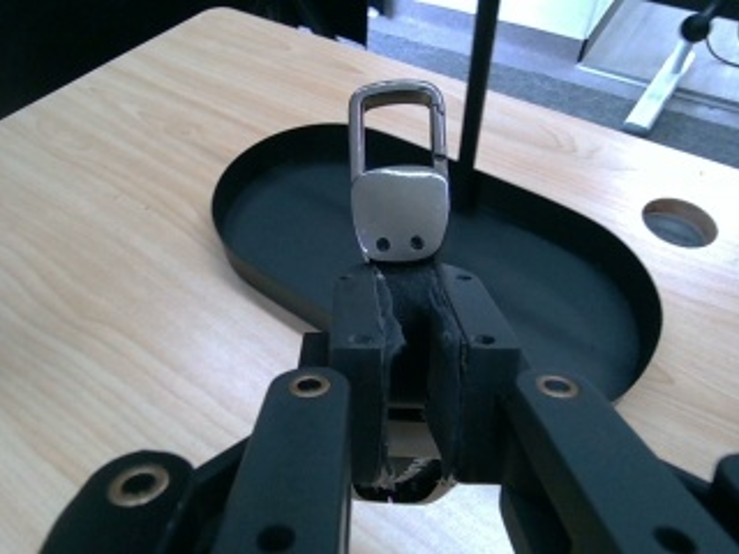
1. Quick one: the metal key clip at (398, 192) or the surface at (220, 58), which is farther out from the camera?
The surface at (220, 58).
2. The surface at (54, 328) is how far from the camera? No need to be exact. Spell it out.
Thirty-one centimetres.
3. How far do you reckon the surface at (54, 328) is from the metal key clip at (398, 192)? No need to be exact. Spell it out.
Twenty-nine centimetres.
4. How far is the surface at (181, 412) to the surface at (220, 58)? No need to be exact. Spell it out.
Thirty-nine centimetres.
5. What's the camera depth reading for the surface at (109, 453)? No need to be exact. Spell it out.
Twenty-six centimetres.
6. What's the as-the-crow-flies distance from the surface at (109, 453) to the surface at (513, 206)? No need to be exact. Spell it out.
Twenty-nine centimetres.
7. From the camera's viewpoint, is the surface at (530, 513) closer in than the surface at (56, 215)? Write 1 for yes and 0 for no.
1
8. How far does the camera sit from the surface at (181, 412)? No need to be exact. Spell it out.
Twenty-eight centimetres.
